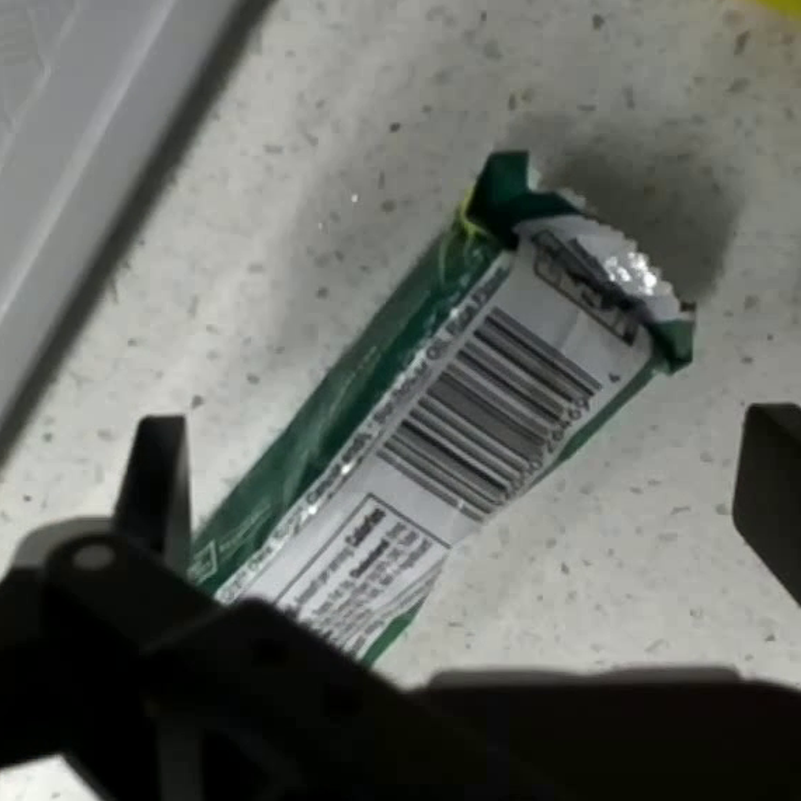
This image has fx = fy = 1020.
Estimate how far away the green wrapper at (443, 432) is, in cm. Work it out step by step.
Physical size: about 3.9 cm
Opposite edges: (343, 354), (522, 493)
Size in the image = sqrt((522 - 343)^2 + (493 - 354)^2) = 227 px
Distance from the camera = focal length * physical size / size in the image = 1020 * 3.9 / 227 = 17.5 cm
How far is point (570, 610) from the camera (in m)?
0.222
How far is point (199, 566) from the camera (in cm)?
19.5
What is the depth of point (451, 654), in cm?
22.6
